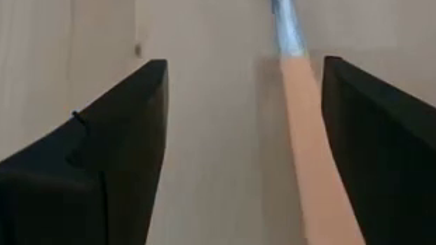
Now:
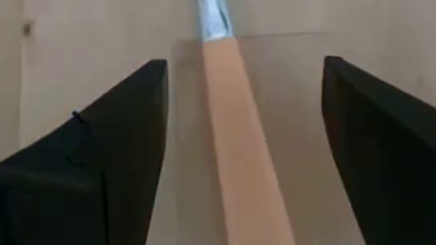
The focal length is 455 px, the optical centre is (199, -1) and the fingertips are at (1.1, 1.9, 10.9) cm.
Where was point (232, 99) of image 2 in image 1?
[305, 109]
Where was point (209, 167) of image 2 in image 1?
[288, 167]
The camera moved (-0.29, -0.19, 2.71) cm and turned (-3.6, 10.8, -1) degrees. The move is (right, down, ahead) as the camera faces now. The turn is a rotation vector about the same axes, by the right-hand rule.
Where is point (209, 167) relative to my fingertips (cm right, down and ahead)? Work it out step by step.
Same point in image 1: (288, 167)
Lens distortion: small
Corrected for the turn = (288, 167) rotated by (3.6, -10.8, 1) degrees = (198, 133)
Shift in y = 133 - 167 = -34 px
Pixels from centre = 133 - (-1) = 134 px
Depth = (focal length × move down - pixels from centre × move ahead) / shift = (455 × (-0.19) - 134 × 2.71) / (-34) = (-86.45 - 363.14) / (-34) = -449.59 / (-34) = 13.2 cm
Right of the camera = (x - centre x) × depth / focal length = (209 - 199) × 13.2 / 455 = 0.3 cm
Down from the camera = (y - centre y) × depth / focal length = (167 - (-1)) × 13.2 / 455 = 4.9 cm
From the fingertips = (right, down, depth) - fingertips = (0.3, 4.9, 13.2) - (1.1, 1.9, 10.9) = (-0.8, 3.0, 2.3) cm
If I closed now, would that point be between the fingertips? no
